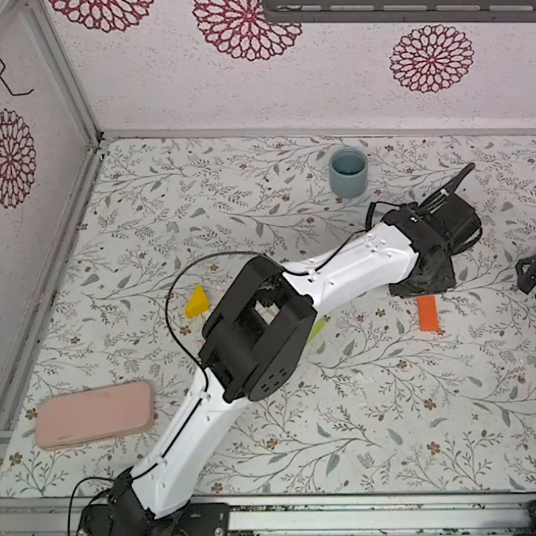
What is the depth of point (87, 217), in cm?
110.6
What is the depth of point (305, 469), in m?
0.811
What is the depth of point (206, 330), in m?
0.600
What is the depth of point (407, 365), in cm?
90.8
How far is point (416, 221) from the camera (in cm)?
72.0
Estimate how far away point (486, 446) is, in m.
0.831
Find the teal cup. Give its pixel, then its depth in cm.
(347, 170), 111.1 cm
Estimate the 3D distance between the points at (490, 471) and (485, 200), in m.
0.501
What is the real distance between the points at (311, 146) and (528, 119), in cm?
49.6
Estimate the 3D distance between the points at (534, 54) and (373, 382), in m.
0.719
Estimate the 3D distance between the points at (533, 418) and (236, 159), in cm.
73.7
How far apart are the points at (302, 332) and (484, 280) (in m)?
0.555
